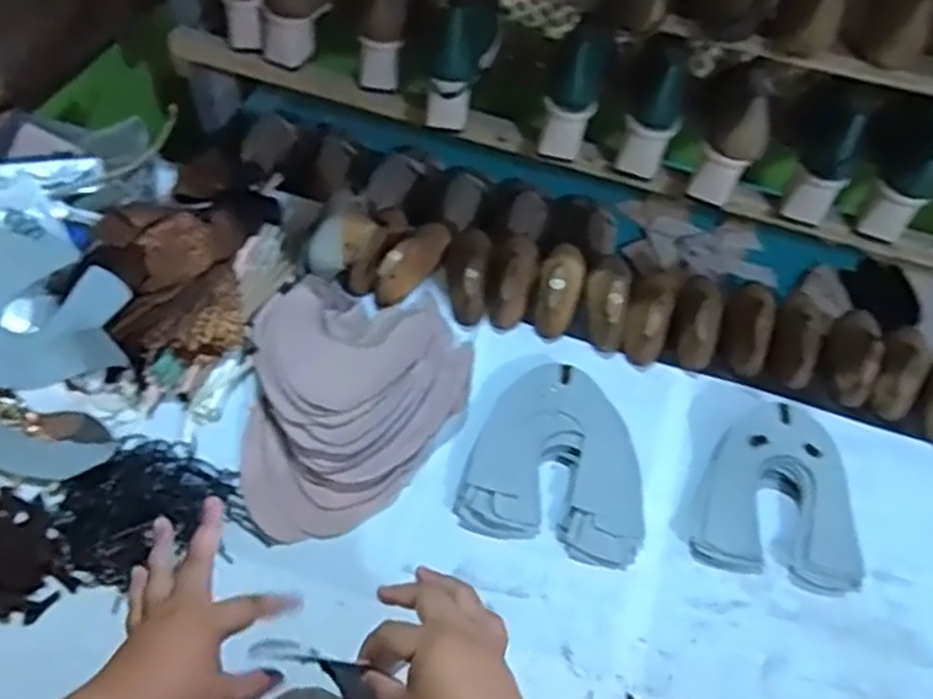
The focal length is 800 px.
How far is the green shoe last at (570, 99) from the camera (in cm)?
89.5
